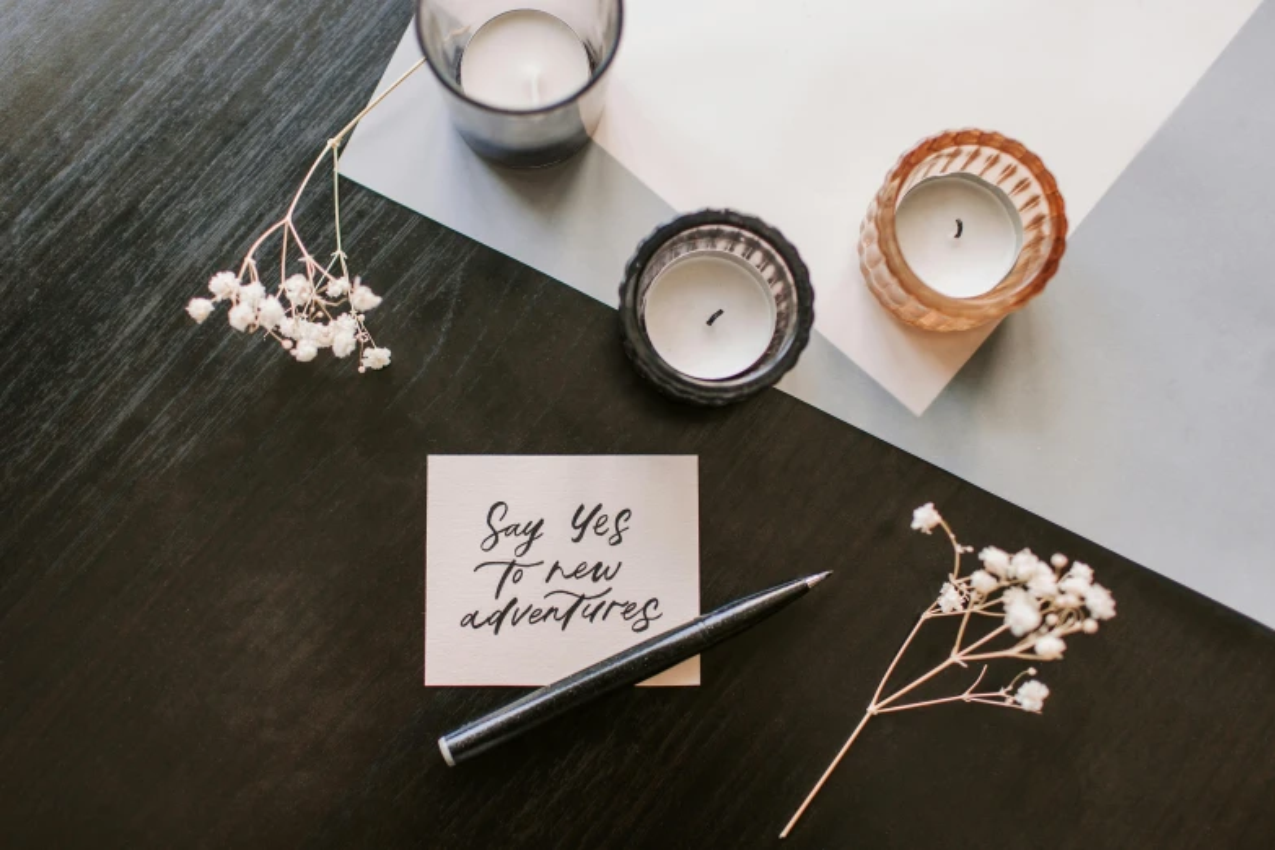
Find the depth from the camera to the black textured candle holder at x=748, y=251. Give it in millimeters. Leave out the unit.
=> 353
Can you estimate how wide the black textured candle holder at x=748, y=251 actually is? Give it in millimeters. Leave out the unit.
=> 59
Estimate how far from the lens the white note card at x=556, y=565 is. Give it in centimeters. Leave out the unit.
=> 37.1
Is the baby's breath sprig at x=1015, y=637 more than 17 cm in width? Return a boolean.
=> False
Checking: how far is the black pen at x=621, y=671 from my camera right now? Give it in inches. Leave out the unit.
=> 14.1
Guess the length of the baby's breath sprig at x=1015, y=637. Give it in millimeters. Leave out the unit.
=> 127
